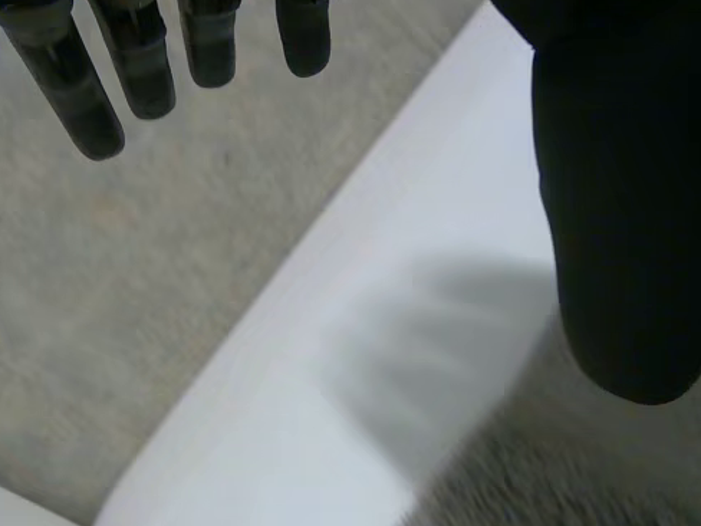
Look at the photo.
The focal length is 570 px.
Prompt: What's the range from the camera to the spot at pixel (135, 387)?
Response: 51.4 centimeters

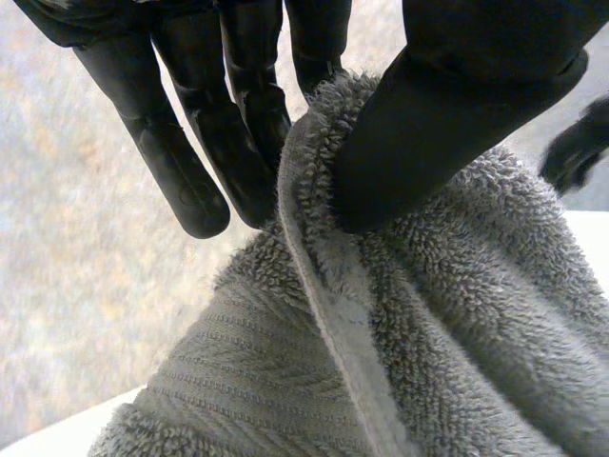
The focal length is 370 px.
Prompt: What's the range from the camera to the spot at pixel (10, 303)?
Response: 58.1 centimeters

